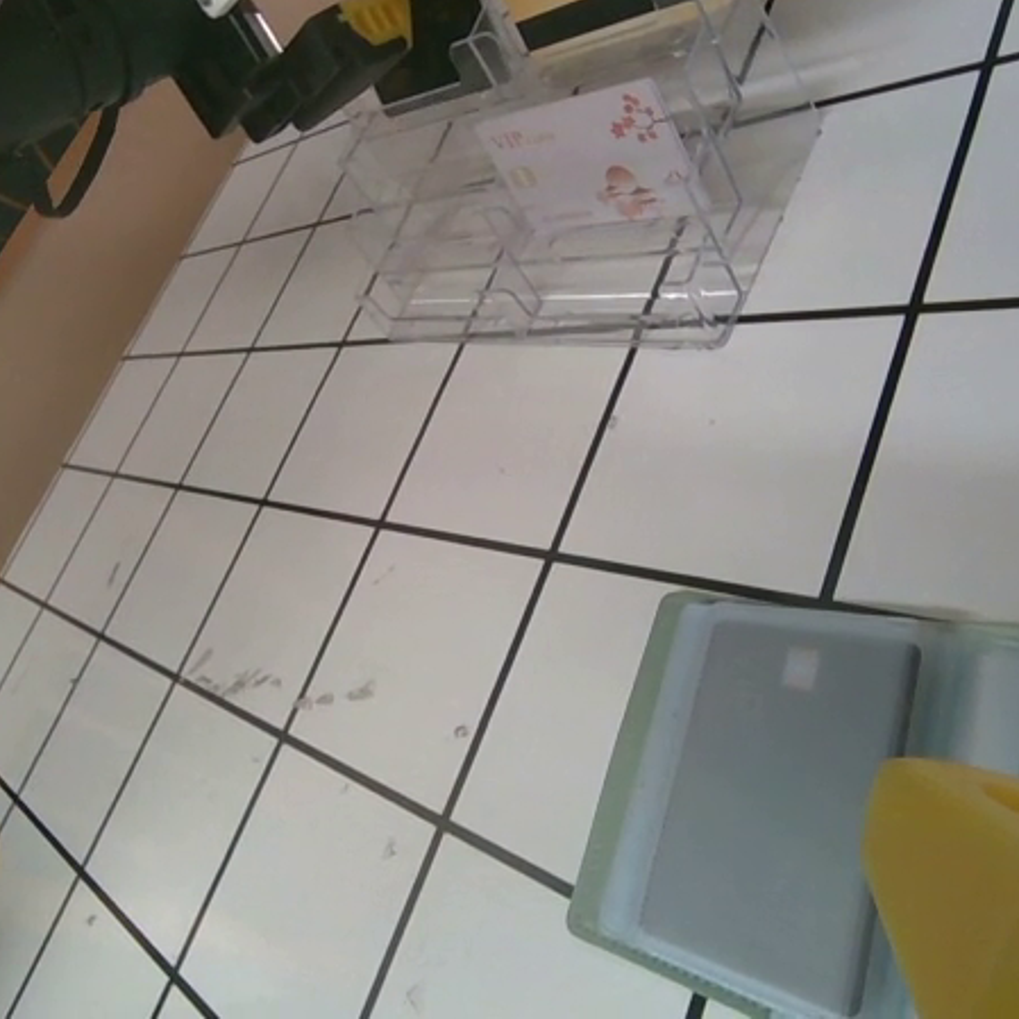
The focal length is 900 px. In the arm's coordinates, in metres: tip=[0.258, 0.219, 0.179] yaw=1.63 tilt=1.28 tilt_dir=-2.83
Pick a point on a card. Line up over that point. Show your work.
Card: at (600, 157)
Where the gripper would land: below the image
Gap right in the image ≈ 0.005 m
Gap up in the image ≈ 0.272 m
Image right, in the arm's axes = (cos(yaw), sin(yaw)) = (cos(1.63), sin(1.63)) = (-0.059, 0.998)
Image up, in the arm's axes = (-sin(yaw), cos(yaw)) = (-0.998, -0.059)
Move = gap right × image right + gap up × image up = 0.005 × (-0.059, 0.998) + 0.272 × (-0.998, -0.059) = (-0.272, -0.011) m
New position = tip + move = (0.258, 0.219) + (-0.272, -0.011) = (-0.014, 0.208) m
Length of the move = √((-0.272)² + (-0.011)²) = 0.272 m
Lined up before the move (within 0.02 m)? 0.272 ≥ 0.02, so no
